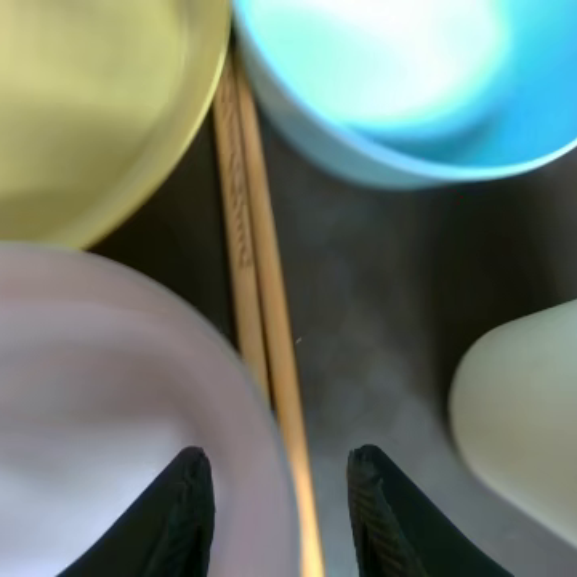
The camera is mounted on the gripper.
Would the jaws have to travel up or down in the wrist-cam image to be aimed directly at the bowl at [425, 93]? up
How far does the hand need to go straight ahead to be even with the bowl at [425, 93]? 11.7 centimetres
Camera view: the bowl at [425, 93] left or right of the gripper? right
